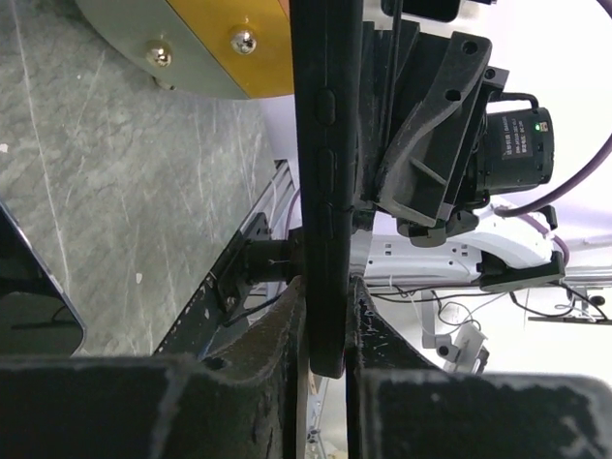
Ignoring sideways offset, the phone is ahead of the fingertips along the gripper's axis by 45 mm.
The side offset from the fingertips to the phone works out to 212 mm left.
